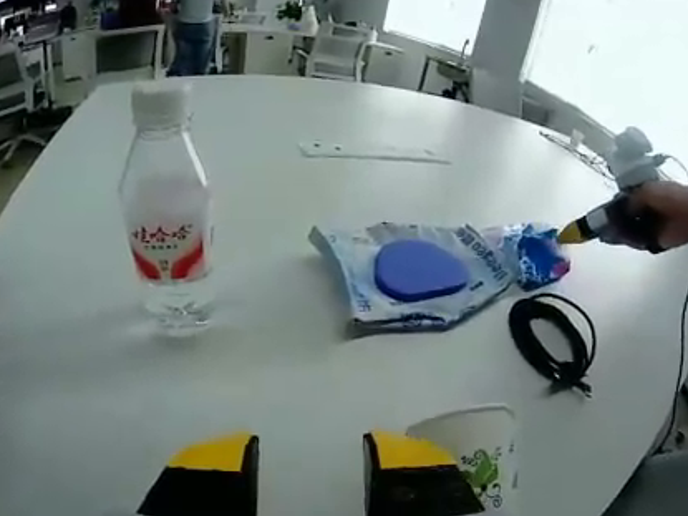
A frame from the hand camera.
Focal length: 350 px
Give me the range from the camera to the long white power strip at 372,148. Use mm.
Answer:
589 millimeters
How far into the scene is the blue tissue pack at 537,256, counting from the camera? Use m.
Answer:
0.425 meters
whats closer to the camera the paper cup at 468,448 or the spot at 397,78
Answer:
the paper cup at 468,448
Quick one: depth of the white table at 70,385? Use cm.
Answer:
17.8 centimeters
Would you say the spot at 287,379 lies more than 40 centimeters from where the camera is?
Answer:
no
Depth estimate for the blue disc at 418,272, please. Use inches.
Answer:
13.2 inches
